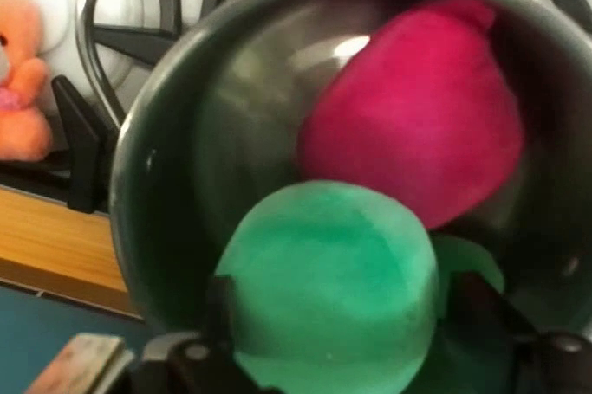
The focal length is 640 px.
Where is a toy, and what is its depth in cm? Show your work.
Pixel: (328, 258)
Edges: (236, 231), (424, 356)
Apparent size = √((424 − 236)² + (356 − 231)²) = 226 px
Real size ≈ 5.8 cm
Depth = focal length × real size / apparent size = 640 × 5.8 / 226 = 16.4 cm
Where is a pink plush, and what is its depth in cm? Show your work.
Pixel: (413, 130)
Edges: (356, 55), (500, 184)
Apparent size = √((500 − 356)² + (184 − 55)²) = 193 px
Real size ≈ 5.6 cm
Depth = focal length × real size / apparent size = 640 × 5.6 / 193 = 18.6 cm
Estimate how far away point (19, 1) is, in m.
0.217
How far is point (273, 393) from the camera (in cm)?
10.0
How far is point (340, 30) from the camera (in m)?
0.199
